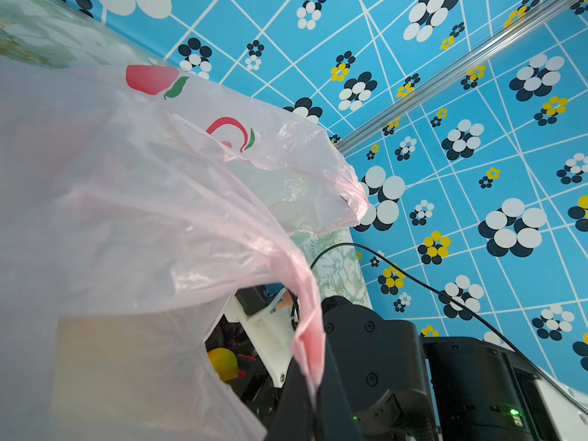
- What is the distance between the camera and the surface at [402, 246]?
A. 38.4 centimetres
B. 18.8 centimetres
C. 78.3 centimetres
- C
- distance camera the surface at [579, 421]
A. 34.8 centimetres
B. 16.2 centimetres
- B
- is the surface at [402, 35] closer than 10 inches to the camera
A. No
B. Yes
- A
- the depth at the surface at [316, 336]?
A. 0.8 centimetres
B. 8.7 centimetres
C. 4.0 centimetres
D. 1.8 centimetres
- B
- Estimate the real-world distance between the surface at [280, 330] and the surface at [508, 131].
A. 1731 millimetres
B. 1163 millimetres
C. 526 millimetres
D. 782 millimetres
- D
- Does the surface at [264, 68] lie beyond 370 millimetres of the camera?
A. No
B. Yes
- B
